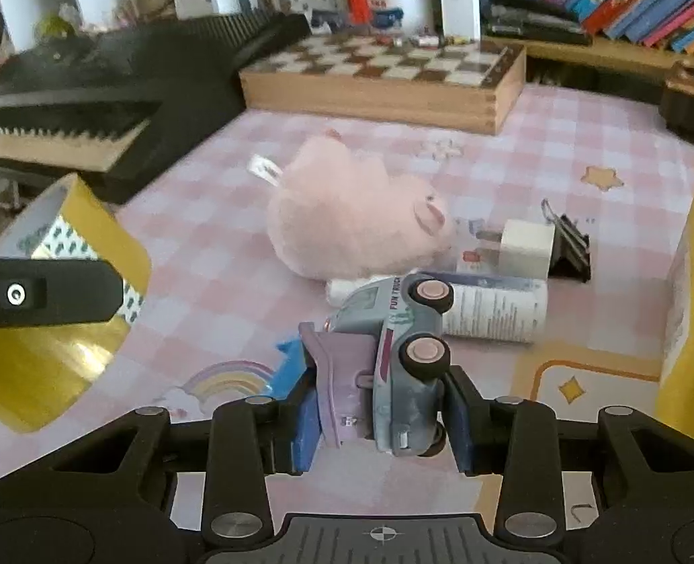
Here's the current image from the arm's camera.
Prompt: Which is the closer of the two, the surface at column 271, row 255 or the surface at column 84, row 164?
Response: the surface at column 271, row 255

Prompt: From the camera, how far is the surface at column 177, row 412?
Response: around 0.257 m

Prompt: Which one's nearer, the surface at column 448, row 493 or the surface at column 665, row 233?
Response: the surface at column 448, row 493

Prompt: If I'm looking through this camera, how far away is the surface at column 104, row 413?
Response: around 0.262 m

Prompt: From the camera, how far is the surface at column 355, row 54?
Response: around 0.500 m

